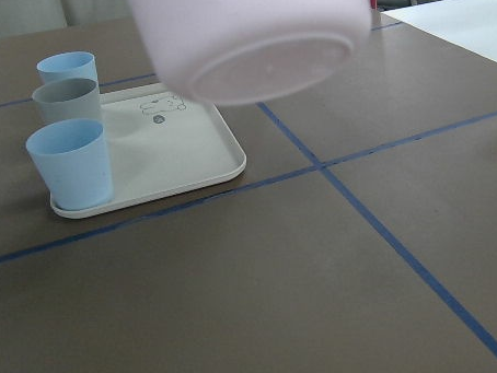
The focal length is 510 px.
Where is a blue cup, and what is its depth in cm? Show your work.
Location: (67, 65)
Opposite edges: (36, 68), (94, 65)
Size in the image = √((94 − 36)² + (68 − 65)²) = 58 px
Physical size ≈ 7.8 cm
Depth = focal length × physical size ÷ size in the image = 510 × 7.8 ÷ 58 = 68.6 cm
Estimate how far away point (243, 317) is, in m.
0.41
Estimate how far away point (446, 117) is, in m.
0.68
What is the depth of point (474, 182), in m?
0.56
